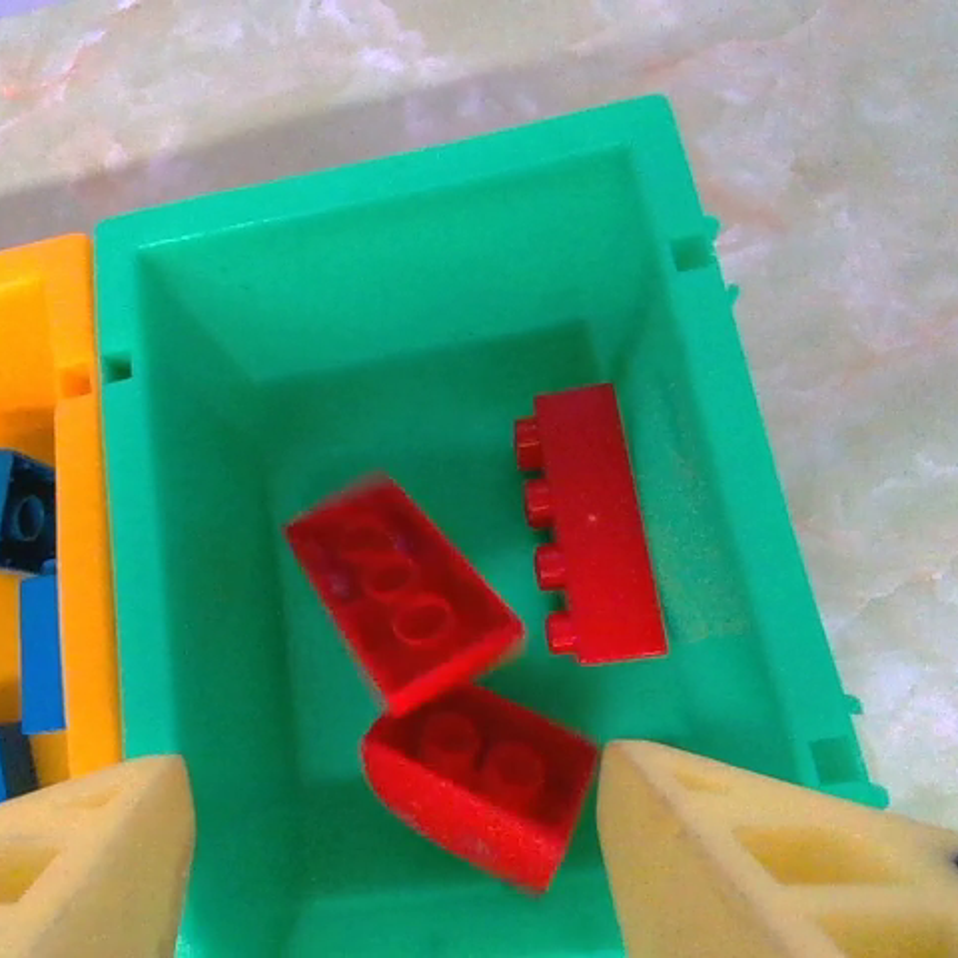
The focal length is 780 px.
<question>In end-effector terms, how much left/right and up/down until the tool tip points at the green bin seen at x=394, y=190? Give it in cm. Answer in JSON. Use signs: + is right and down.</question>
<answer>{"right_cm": 0.1, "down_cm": -6.0}</answer>
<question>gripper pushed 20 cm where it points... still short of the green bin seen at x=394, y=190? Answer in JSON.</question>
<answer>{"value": false}</answer>
